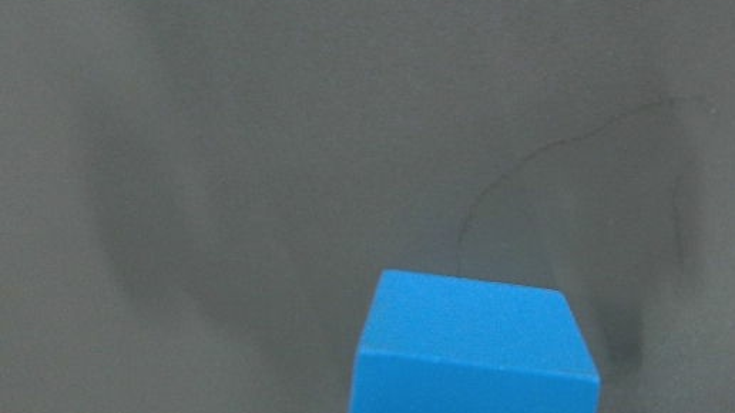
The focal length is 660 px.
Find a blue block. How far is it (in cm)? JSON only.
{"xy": [476, 386], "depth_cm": 13.0}
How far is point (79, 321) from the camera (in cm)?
18.3
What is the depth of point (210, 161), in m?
0.177
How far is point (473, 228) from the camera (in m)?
0.181
